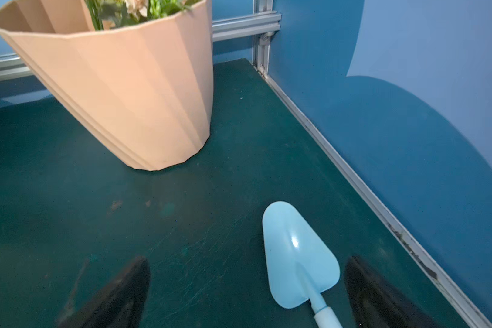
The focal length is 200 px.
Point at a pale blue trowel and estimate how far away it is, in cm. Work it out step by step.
Location: (301, 262)
Edges: (268, 281), (339, 269)
Apparent span = sqrt((339 - 268)^2 + (281 - 269)^2) = 72 px
Physical span: about 7.5 cm
Distance = focal length * physical span / apparent span = 200 * 7.5 / 72 = 20.8 cm
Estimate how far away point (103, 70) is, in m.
0.173
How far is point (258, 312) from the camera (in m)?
0.194
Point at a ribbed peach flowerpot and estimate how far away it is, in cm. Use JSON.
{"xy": [130, 79], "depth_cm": 18.4}
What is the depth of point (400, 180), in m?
0.264
